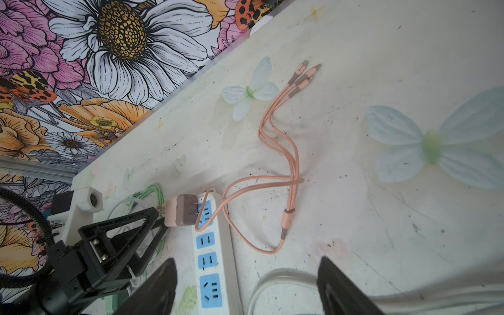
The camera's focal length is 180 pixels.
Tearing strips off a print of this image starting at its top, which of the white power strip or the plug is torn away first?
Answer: The plug
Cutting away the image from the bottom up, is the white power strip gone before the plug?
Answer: Yes
